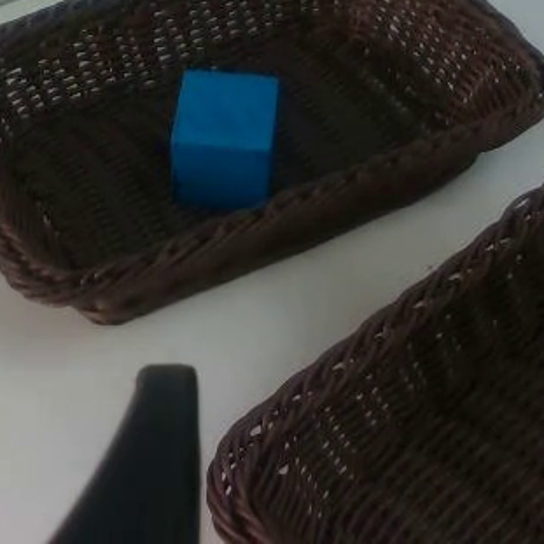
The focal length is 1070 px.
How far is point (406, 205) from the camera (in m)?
0.564
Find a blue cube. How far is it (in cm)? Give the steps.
Location: (223, 140)
Opposite edges: (216, 207), (228, 74)
Size in the image = √((228 - 216)² + (207 - 74)²) = 134 px
Real size ≈ 6.8 cm
Distance from the camera = focal length × real size / size in the image = 1070 × 6.8 / 134 = 54.3 cm
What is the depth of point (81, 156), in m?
0.589
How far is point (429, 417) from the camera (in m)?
0.471
